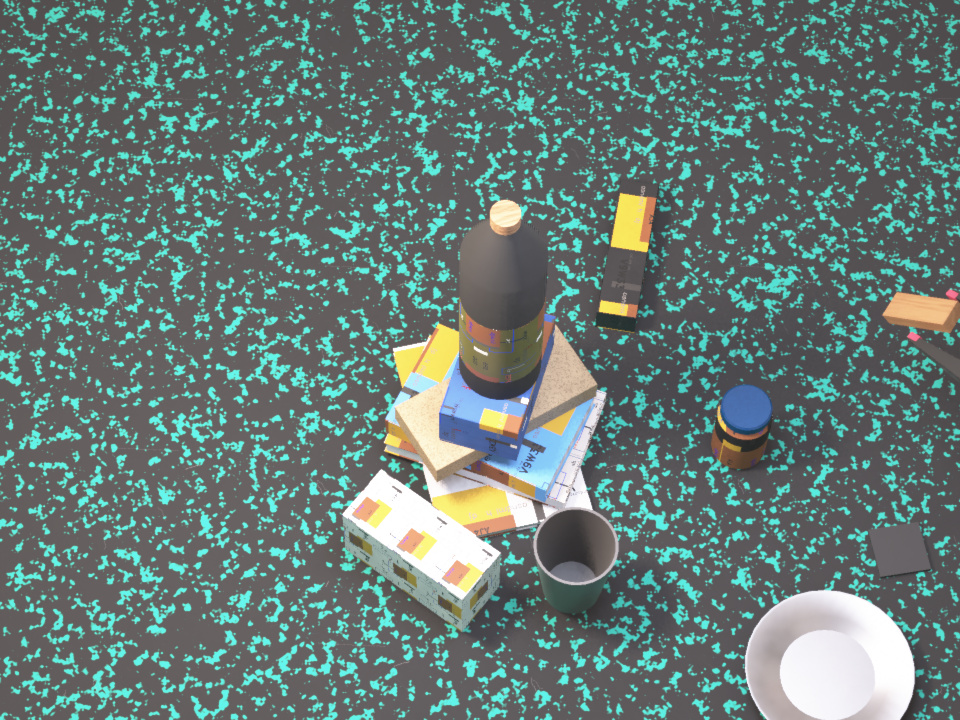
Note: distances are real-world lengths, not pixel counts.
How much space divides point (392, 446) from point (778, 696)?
19.82 inches

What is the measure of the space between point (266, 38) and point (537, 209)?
1.333 ft

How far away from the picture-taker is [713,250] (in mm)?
3020

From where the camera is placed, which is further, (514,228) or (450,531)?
(450,531)

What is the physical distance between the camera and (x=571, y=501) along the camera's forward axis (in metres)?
2.856

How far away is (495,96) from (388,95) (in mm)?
129

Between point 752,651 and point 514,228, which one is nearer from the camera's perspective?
point 514,228

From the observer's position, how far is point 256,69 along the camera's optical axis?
3131 mm

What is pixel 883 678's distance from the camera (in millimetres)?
2769

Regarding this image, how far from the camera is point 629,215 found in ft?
9.839

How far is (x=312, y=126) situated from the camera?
3.094 meters

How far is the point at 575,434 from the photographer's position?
2854mm

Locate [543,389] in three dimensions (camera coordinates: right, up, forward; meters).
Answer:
(0.069, -0.032, 2.825)

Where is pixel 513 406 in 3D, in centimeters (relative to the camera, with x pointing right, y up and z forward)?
(3.5, -4.9, 273.9)

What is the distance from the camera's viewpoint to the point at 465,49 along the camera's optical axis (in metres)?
3.148

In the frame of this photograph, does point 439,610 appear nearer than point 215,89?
Yes

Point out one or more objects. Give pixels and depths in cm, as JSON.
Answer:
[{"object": "jar", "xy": [742, 427], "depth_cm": 280.2}, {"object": "bottle", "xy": [502, 304], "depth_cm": 255.7}]

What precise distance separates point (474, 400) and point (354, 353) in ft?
0.841
